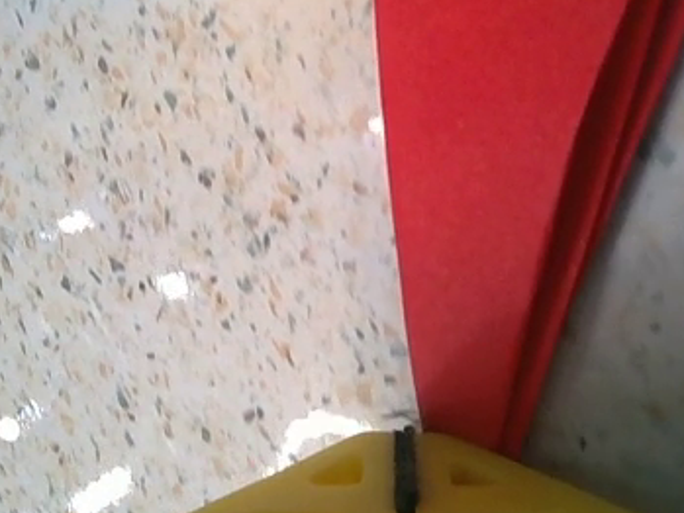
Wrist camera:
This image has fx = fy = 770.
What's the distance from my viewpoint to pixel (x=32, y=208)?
145 mm

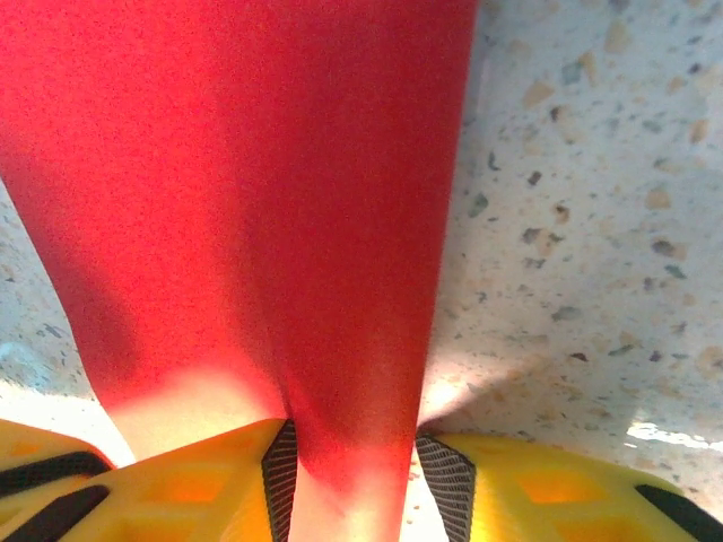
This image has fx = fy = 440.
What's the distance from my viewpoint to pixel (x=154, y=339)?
97 mm

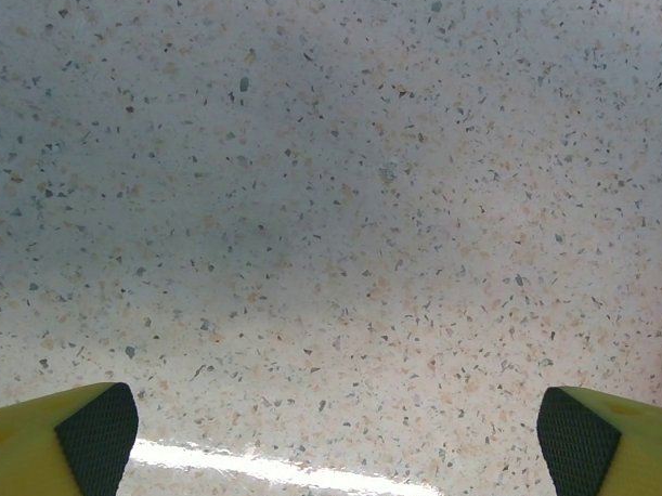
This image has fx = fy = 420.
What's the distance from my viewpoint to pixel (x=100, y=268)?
147 mm

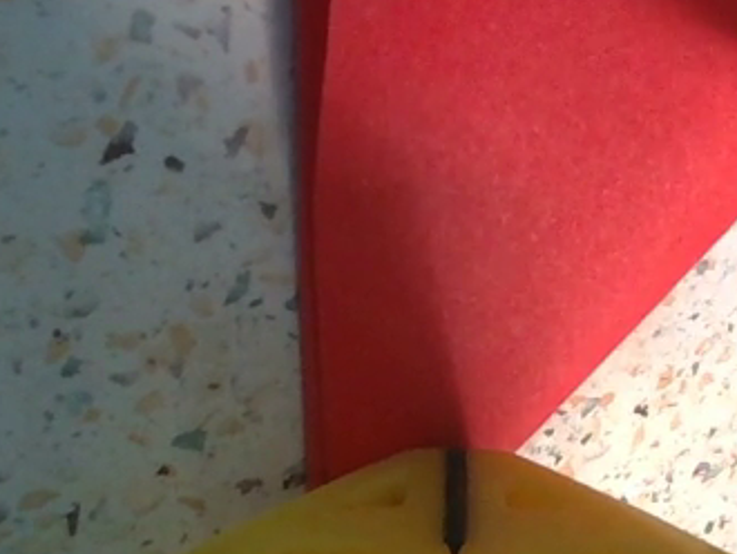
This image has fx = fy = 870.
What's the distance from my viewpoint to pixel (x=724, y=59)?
88 mm

